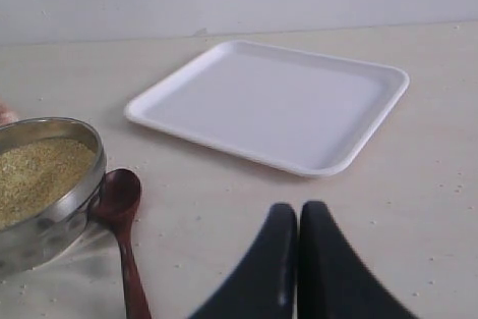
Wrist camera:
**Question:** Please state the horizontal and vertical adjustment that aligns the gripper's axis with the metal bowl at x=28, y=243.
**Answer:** left: 17.5 centimeters and down: 12.8 centimeters

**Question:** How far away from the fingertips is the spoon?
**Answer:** ~31.1 centimeters

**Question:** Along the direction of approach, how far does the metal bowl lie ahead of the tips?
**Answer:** ~17.8 centimeters

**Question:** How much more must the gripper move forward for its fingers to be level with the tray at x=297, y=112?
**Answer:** ~37.4 centimeters

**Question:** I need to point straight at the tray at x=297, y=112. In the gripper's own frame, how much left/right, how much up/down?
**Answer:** right: 0.1 centimeters and down: 11.5 centimeters

